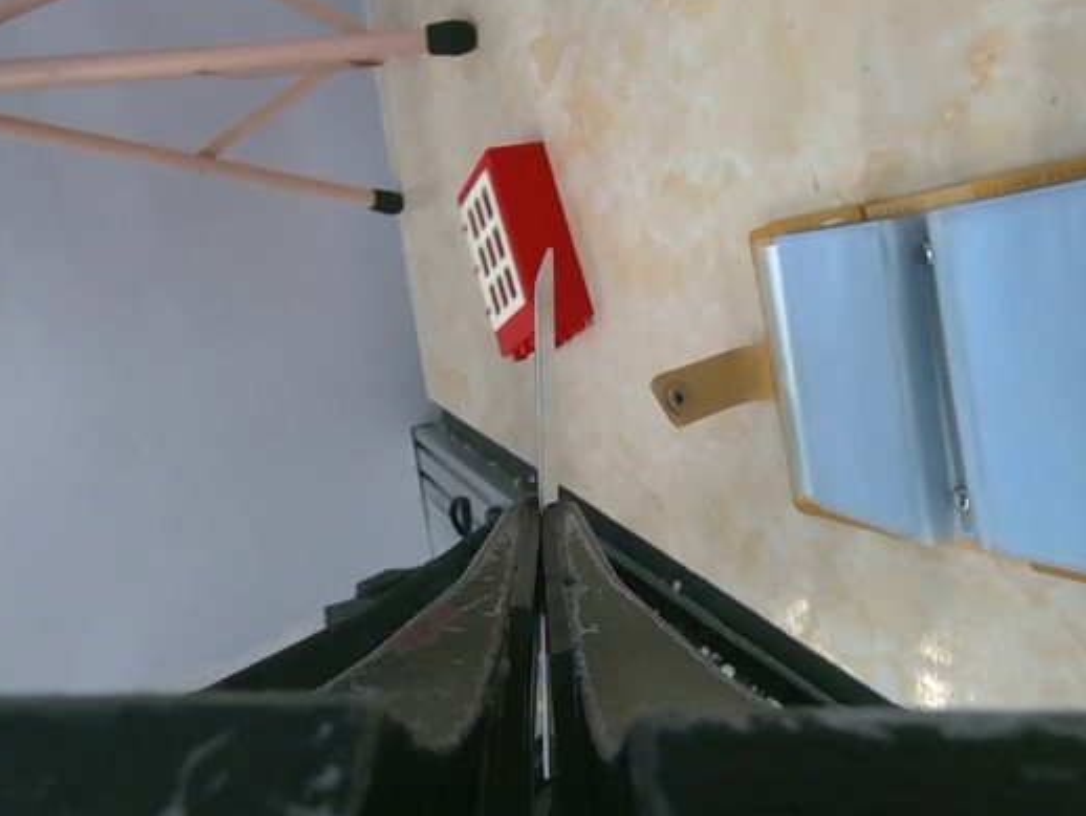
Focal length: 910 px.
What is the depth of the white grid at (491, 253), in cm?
48.8
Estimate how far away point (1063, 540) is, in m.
0.23
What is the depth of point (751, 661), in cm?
39.8
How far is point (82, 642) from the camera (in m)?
0.76
